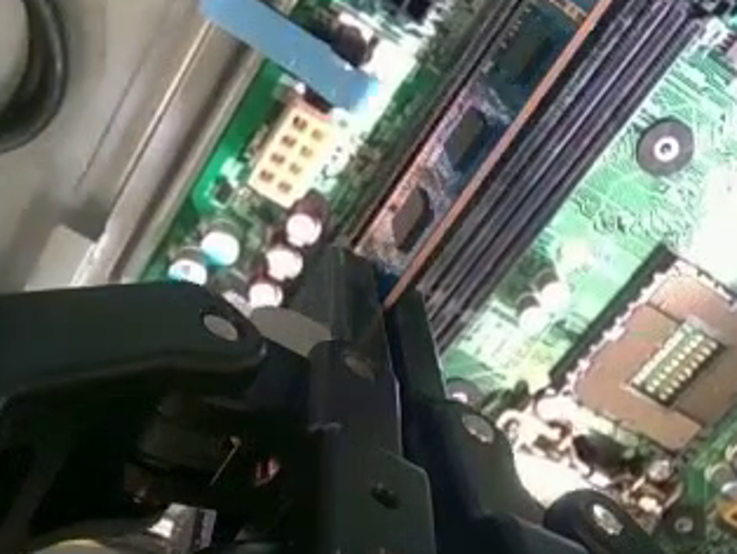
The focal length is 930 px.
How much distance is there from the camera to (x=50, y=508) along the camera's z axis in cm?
9.6

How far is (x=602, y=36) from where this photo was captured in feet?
0.59

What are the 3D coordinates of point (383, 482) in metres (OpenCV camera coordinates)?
(0.002, 0.021, 0.093)

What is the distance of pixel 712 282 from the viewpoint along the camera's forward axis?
0.21 m

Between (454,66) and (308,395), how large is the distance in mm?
95

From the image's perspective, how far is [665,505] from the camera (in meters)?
0.23

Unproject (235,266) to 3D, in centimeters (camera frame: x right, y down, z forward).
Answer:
(-2.9, -0.2, 20.0)

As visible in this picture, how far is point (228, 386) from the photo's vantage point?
10.4cm

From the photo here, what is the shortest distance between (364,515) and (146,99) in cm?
14.0

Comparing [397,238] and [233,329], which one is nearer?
[233,329]

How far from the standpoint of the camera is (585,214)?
0.668 ft

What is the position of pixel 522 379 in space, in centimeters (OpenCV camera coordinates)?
(3.6, 2.4, 22.2)

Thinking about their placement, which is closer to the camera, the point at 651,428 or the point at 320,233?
the point at 320,233

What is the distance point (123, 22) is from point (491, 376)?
11.4 centimetres

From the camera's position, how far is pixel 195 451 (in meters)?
0.11

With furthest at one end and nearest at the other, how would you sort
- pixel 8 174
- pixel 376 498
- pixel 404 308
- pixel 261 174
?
1. pixel 8 174
2. pixel 261 174
3. pixel 404 308
4. pixel 376 498

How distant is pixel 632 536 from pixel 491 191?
94mm

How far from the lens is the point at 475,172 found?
0.623 ft

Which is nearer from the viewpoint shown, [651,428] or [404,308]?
[404,308]

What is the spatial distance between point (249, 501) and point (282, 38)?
9.1 centimetres

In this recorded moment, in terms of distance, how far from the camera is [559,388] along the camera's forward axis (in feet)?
0.73

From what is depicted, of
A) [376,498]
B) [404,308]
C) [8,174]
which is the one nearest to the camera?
[376,498]

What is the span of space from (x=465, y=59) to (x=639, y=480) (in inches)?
4.56
